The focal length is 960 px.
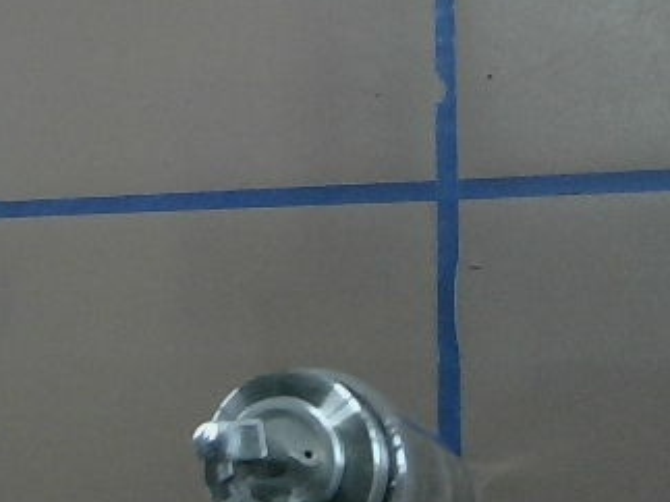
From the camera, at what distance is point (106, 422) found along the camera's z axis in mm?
467

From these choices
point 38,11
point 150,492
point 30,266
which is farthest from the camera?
point 38,11

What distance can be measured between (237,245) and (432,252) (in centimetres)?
9.5

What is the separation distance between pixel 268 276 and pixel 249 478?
0.683ft

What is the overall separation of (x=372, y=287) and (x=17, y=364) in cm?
18.7

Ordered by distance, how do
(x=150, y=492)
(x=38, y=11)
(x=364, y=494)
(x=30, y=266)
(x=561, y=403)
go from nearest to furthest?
1. (x=364, y=494)
2. (x=561, y=403)
3. (x=150, y=492)
4. (x=30, y=266)
5. (x=38, y=11)

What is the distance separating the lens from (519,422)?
1.398 feet

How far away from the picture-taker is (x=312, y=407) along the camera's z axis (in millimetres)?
272

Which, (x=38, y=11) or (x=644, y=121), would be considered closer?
(x=644, y=121)

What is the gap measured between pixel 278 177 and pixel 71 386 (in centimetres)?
14.7

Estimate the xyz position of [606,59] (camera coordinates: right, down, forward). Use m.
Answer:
(0.126, -0.090, 0.462)

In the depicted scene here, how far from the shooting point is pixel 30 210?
1.676ft

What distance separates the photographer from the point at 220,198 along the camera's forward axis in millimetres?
486

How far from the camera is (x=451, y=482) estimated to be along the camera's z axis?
14.53 inches

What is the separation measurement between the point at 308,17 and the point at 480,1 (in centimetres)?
8.9

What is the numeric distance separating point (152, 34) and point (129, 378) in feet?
0.631

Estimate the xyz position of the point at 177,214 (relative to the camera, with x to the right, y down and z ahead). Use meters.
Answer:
(-0.081, -0.018, 0.489)

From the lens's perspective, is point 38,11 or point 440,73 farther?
point 38,11

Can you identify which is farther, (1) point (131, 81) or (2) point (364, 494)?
(1) point (131, 81)

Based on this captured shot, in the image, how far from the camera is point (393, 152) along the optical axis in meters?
0.473

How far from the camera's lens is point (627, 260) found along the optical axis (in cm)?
43.5

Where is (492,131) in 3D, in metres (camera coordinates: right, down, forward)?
(0.074, -0.057, 0.464)

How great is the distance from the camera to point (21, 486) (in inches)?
18.37
